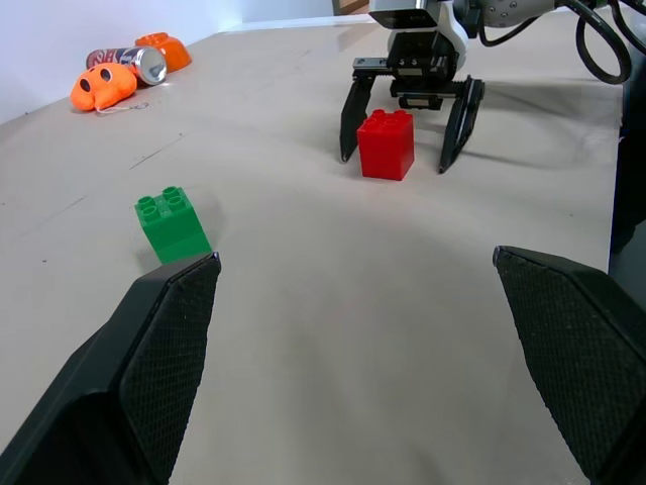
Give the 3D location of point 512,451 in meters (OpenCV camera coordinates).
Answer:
(0.062, 0.067, 0.127)

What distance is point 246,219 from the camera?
0.275m

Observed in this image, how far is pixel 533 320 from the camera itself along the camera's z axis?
8.4 centimetres

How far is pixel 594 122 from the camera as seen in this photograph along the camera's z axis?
0.981 ft

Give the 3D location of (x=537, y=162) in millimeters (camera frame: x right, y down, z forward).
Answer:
(148, -56, 270)

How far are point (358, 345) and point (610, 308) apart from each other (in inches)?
4.79

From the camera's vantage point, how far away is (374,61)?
315 millimetres

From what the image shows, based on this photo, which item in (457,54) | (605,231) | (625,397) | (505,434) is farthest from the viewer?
(457,54)

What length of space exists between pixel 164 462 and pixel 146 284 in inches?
1.23

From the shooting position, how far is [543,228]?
21.7 cm

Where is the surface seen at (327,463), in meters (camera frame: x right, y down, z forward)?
(0.002, 0.078, 0.139)

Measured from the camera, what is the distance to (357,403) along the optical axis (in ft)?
0.511

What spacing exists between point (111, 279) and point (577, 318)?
0.252m

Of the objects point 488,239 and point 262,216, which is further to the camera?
point 262,216

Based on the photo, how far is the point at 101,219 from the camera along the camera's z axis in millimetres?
312

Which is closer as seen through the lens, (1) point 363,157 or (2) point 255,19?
(1) point 363,157

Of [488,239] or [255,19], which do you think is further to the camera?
[255,19]

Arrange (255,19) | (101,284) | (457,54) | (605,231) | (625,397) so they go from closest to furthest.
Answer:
(625,397) → (605,231) → (101,284) → (457,54) → (255,19)

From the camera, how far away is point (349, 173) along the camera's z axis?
29.9 cm

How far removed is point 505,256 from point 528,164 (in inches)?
8.16

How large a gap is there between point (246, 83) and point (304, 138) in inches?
9.19

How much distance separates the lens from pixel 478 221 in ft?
0.756

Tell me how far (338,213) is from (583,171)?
16.0 cm
